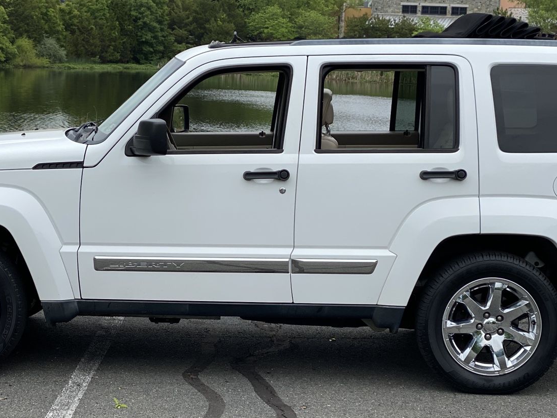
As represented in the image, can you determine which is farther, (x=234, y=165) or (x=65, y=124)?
(x=65, y=124)

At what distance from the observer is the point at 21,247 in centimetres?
593

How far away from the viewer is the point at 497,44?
6.12 meters

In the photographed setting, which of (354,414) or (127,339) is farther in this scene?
(127,339)

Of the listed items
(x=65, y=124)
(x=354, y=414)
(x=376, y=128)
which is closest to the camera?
(x=354, y=414)

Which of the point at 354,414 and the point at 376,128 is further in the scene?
the point at 376,128

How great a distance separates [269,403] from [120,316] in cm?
151

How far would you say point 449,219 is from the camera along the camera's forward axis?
591cm

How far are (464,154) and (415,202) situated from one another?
41 centimetres

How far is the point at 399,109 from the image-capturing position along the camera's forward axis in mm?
6795

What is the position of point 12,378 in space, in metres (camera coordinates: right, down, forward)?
(-1.66, 1.06, 6.12)

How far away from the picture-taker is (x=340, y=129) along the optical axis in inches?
266

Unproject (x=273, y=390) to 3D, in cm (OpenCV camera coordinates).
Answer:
(-3, 112, 604)

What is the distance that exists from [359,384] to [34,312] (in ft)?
7.09

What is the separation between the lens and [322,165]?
5951 millimetres

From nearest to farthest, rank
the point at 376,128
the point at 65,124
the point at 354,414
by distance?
the point at 354,414 → the point at 376,128 → the point at 65,124

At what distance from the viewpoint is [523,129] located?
6003 millimetres

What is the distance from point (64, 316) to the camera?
6.00 m

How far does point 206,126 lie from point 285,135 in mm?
1702

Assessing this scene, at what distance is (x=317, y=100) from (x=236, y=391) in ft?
6.04

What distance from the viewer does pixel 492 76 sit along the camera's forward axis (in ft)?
19.8

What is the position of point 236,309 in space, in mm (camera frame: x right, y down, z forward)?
(-257, 613, 5987)

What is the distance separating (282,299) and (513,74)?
1.97 meters
